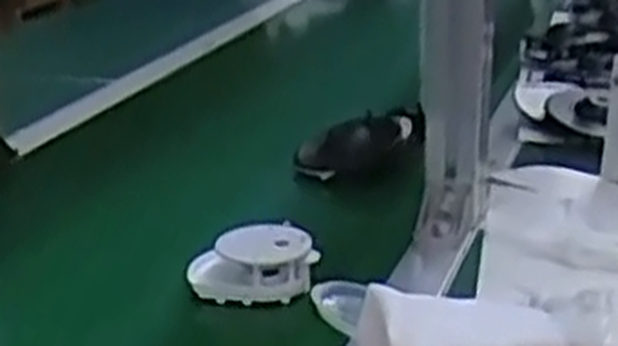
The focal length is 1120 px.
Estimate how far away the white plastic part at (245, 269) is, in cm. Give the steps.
Opposite edges: (187, 266), (319, 260)
Real size ~ 8.8 cm
Size in the image = sqrt((319 - 187)**2 + (266 - 260)**2) = 132 px
Depth = focal length * real size / size in the image = 1120 * 8.8 / 132 = 74.7 cm
